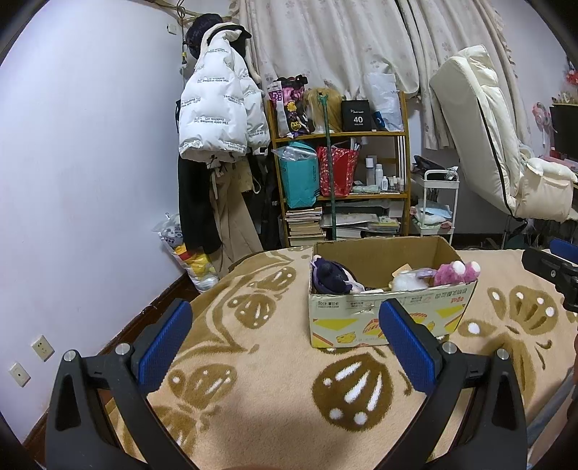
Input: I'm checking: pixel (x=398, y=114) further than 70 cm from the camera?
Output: yes
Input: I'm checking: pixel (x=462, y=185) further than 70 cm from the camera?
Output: yes
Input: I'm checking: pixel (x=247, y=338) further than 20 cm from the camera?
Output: yes
